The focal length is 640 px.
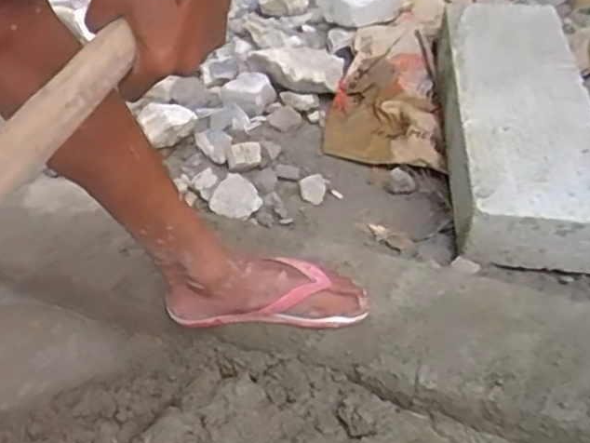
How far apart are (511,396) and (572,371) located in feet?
0.300

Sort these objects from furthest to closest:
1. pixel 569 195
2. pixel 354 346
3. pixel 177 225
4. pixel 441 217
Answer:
pixel 441 217 → pixel 569 195 → pixel 354 346 → pixel 177 225

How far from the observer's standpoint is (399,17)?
1.437 meters

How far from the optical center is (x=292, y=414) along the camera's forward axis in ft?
2.310

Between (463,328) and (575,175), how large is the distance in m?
0.293

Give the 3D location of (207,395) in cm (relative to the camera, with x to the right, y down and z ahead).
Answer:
(-9.4, 18.5, 67.2)

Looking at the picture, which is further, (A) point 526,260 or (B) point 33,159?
(A) point 526,260

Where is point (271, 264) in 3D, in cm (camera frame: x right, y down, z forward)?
(-3.0, 5.2, 76.9)

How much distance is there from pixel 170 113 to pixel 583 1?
0.989 metres

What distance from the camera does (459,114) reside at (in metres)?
1.043

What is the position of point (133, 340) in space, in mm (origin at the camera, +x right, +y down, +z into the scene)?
(-220, 162, 847)

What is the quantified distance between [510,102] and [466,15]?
0.275m

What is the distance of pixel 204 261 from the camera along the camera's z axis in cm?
71.7

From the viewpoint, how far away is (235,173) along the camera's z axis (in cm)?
109.1

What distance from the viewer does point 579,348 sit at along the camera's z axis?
2.628ft

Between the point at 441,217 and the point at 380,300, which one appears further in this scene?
the point at 441,217

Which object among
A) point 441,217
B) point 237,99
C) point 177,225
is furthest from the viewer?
point 237,99

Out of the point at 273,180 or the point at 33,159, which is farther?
the point at 273,180

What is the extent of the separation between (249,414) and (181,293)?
6.48 inches

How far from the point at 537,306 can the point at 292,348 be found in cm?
31.1

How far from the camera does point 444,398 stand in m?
0.737

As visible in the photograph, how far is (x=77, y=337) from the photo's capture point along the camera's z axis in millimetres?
862

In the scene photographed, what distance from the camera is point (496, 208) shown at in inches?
35.34
